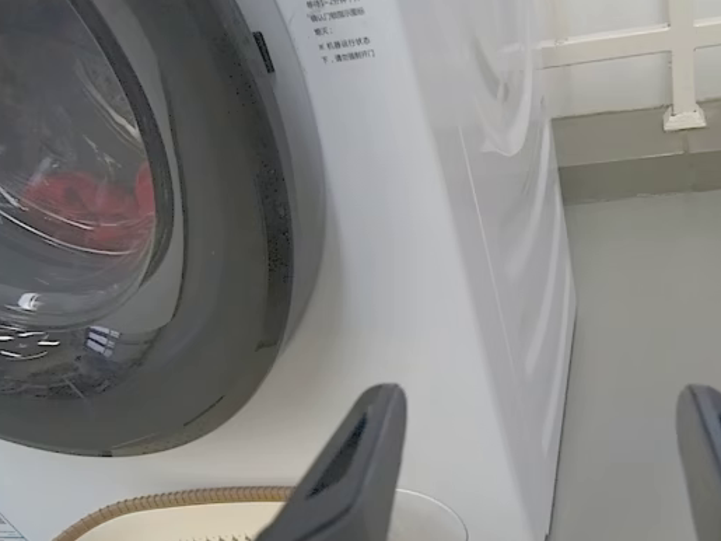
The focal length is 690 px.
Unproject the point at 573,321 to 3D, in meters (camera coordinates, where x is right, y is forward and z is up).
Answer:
(0.259, 0.819, -0.062)

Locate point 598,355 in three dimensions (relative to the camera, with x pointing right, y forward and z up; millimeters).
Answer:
(287, 801, -103)

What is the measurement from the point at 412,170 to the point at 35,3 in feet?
0.765

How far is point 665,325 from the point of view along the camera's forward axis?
0.811 metres

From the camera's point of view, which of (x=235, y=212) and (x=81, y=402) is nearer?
(x=235, y=212)

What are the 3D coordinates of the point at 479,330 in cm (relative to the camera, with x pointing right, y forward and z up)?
(7.3, 42.5, -3.7)

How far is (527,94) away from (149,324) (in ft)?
1.264

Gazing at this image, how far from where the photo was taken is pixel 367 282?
43.1 cm

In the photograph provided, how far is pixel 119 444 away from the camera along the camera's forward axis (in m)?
0.529

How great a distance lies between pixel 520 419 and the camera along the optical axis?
505mm

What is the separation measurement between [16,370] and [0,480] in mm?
181

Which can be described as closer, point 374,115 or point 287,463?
point 374,115

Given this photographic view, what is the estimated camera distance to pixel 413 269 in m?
0.415

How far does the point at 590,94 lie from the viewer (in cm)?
128.7

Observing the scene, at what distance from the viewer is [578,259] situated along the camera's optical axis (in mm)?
1017

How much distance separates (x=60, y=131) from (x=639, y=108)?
1.057 metres

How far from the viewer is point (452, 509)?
52.2cm

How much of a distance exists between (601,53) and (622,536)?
0.889m

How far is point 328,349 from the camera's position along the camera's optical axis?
0.470m

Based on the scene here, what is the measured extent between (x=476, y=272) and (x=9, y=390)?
358 millimetres
